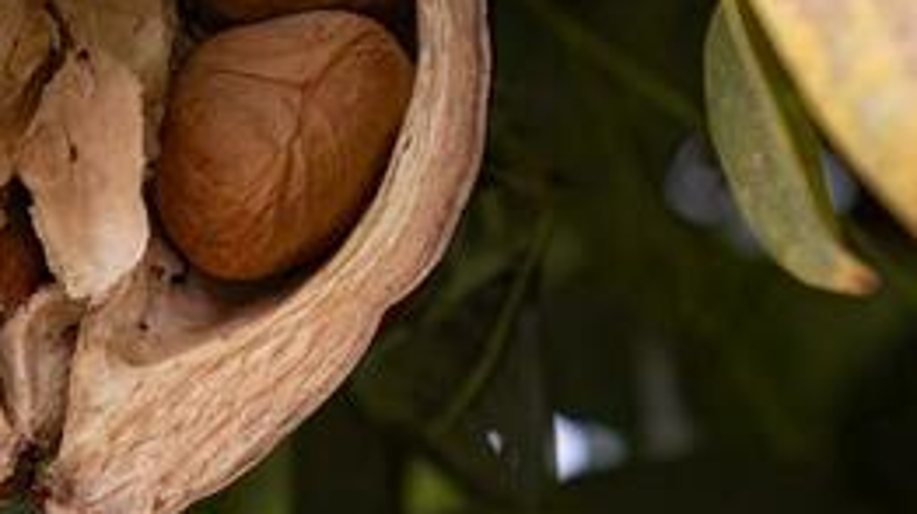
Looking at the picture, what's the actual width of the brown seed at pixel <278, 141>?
about 2.4 centimetres
